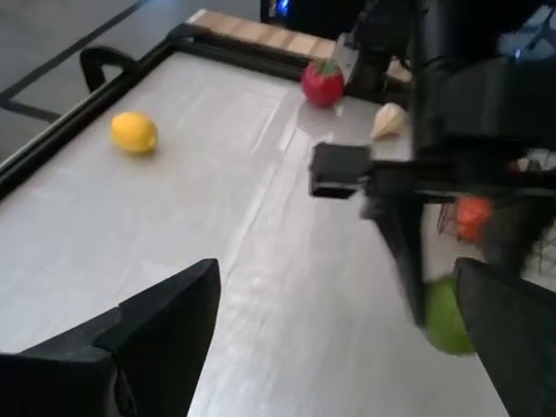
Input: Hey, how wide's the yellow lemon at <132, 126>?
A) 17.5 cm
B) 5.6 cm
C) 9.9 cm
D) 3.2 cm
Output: B
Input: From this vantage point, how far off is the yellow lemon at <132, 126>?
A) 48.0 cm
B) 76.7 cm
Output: A
